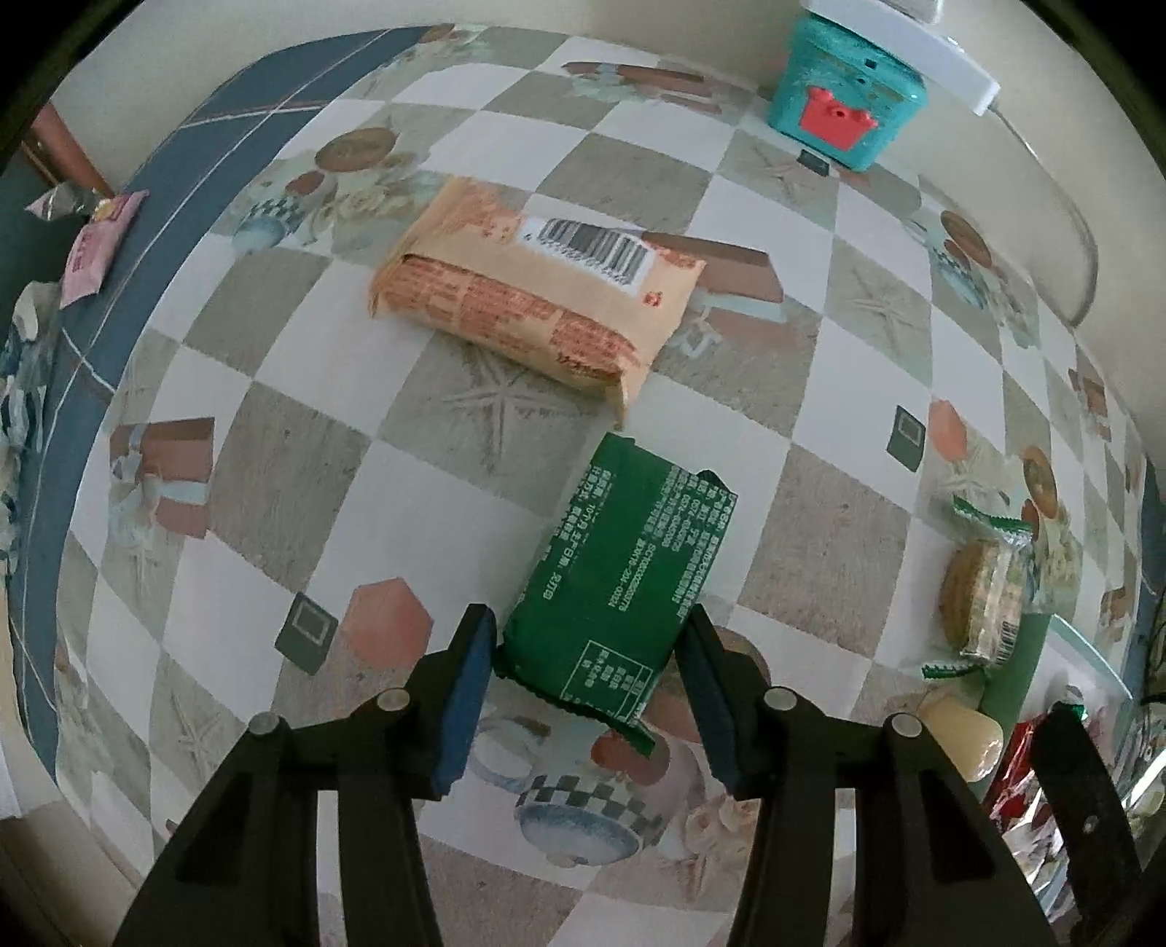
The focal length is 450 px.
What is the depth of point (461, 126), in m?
0.172
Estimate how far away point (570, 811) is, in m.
0.127
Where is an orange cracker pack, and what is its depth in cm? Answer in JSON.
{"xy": [576, 301], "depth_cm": 12.2}
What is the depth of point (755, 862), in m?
0.044
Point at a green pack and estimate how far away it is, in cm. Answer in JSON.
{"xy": [597, 619], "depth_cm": 11.0}
